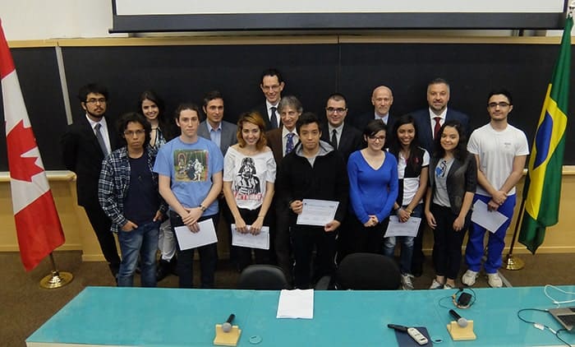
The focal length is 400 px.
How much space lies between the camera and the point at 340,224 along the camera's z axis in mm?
3066

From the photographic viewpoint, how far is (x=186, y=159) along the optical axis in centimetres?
277

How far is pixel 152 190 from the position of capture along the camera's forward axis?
278 cm

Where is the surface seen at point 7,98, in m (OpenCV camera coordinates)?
(-2.20, -0.59, 3.13)

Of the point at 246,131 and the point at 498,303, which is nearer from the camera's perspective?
the point at 498,303

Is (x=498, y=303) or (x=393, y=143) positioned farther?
(x=393, y=143)

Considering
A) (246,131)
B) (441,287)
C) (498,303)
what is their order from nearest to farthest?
1. (498,303)
2. (246,131)
3. (441,287)

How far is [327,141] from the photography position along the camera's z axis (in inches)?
123

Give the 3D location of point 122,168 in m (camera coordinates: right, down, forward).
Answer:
(-1.11, -0.03, 2.67)

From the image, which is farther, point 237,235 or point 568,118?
point 568,118

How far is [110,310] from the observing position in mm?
1986

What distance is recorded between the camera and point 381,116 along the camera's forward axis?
3303 mm

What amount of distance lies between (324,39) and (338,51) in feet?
0.52

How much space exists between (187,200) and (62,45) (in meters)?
1.95

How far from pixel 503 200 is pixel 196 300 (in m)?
2.51

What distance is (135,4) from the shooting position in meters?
3.35

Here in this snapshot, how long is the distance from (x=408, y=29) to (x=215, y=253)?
8.01ft

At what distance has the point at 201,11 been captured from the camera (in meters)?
3.33

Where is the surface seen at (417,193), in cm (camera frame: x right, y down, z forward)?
(102, 16, 312)

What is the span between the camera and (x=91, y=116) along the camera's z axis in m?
3.18

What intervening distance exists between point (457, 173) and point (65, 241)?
142 inches

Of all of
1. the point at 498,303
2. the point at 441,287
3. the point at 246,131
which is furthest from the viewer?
the point at 441,287

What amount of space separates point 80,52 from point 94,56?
0.13 meters
